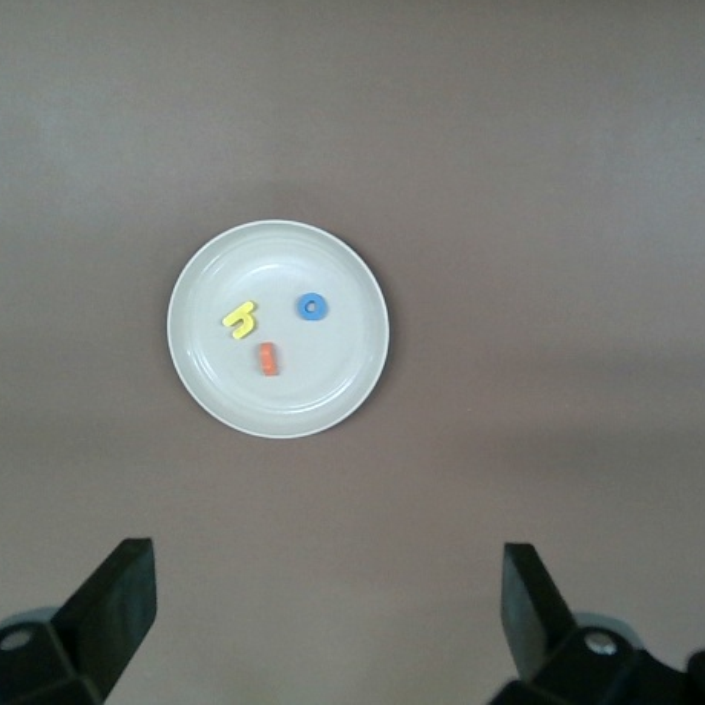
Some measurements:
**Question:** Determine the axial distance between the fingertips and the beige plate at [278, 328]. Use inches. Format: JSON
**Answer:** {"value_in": 15.4}

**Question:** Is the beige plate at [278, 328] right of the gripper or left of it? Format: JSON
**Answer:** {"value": "left"}

